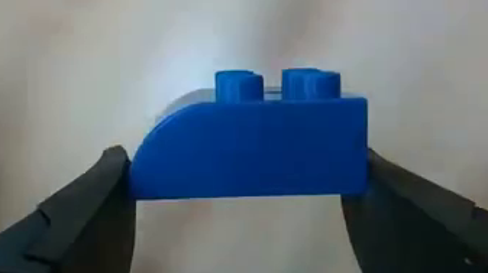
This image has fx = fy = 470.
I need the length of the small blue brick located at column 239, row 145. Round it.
~4 centimetres.
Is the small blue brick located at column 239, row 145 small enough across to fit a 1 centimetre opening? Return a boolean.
False
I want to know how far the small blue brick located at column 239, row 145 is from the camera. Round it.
~9 centimetres.
